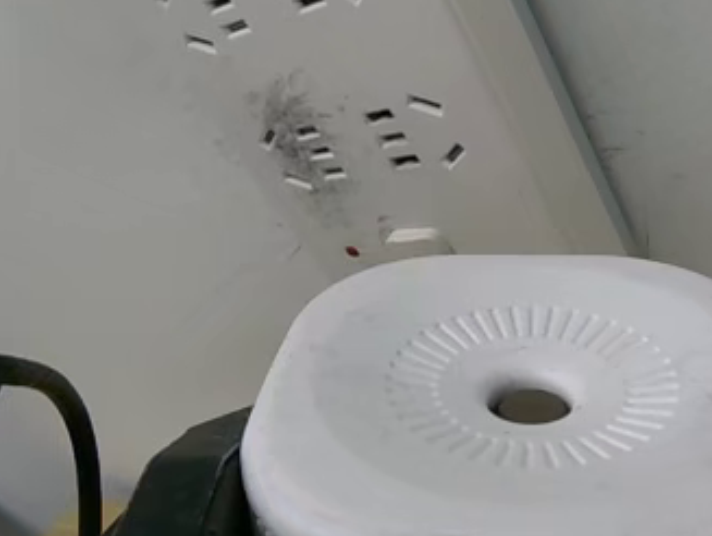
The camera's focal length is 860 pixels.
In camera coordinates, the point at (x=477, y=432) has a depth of 77mm.
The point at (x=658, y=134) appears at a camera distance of 183mm.
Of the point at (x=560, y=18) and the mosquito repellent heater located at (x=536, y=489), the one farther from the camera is the point at (x=560, y=18).
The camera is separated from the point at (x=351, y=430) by 76mm.
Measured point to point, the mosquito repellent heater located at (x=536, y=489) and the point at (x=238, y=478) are 28mm apart.
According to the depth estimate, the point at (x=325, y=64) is 183mm from the camera.
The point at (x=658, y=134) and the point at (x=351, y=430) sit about 134mm from each other.
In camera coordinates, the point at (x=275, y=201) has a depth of 223mm.
